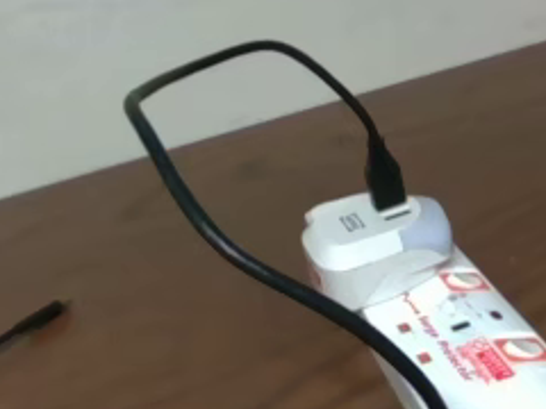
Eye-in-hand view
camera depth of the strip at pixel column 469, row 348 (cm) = 30.8
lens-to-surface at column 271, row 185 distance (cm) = 52.8
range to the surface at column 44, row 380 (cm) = 39.0
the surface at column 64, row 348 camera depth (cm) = 41.0
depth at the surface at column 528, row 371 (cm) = 28.9
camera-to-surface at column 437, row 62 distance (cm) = 64.2
